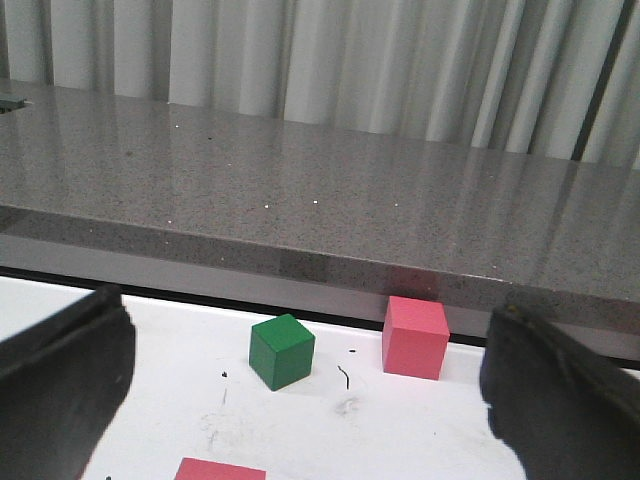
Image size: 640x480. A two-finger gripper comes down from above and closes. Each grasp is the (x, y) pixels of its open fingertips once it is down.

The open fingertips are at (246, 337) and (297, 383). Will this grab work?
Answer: Yes

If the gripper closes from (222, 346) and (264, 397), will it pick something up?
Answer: No

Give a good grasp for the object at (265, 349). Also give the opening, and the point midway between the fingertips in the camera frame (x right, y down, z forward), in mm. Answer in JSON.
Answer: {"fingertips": [[248, 337], [318, 372]], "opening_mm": 88, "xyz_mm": [-40, 142, 511]}

